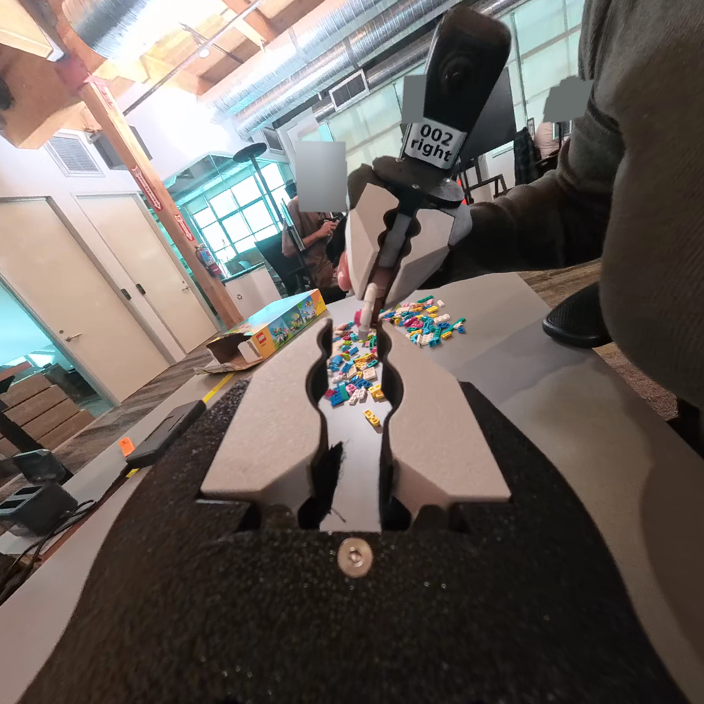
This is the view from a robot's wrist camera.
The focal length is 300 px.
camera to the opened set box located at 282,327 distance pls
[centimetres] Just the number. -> 68.4
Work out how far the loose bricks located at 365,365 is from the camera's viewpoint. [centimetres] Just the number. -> 42.6
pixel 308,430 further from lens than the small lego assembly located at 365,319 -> no
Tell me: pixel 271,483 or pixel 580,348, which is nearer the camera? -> pixel 271,483
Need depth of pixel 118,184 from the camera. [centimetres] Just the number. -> 424.3
